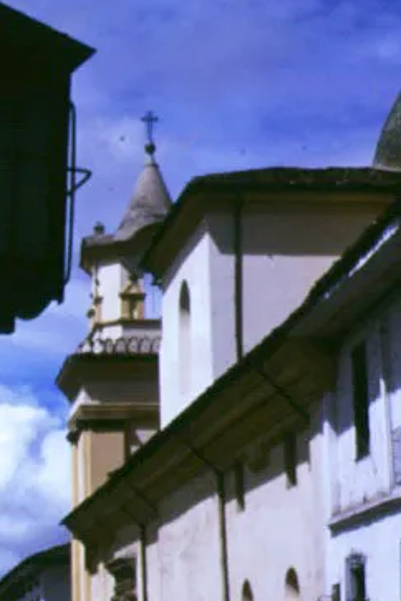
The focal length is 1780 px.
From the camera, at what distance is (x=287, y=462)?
27229 mm

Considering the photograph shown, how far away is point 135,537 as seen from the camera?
40.6 meters

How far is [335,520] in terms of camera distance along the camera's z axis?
79.7ft

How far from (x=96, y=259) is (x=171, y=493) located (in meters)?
21.0

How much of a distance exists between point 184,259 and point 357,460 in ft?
49.9

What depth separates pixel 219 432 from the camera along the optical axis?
30296 mm

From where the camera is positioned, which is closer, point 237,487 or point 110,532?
point 237,487

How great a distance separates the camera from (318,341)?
80.7 ft

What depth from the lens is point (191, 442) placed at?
105 feet

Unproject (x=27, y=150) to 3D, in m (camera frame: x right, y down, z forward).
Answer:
(-0.35, -0.31, 3.63)

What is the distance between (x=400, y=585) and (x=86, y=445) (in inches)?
1231

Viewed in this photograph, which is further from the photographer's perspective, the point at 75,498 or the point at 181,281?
the point at 75,498

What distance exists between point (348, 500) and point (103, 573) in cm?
2334

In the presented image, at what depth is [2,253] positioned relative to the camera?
355 cm

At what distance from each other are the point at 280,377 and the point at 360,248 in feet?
18.9

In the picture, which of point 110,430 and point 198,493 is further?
point 110,430

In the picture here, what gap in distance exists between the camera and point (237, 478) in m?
30.4

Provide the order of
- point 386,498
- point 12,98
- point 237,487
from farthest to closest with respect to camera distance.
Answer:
1. point 237,487
2. point 386,498
3. point 12,98

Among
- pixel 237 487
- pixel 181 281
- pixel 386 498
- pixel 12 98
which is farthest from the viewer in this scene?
pixel 181 281

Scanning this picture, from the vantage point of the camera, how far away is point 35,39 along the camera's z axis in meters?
3.62

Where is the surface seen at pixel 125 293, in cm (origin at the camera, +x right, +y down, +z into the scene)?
(-231, -23, 5448)

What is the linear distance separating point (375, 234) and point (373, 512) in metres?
4.22

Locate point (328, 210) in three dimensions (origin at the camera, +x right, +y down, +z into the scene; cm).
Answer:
(258, -182, 3568)
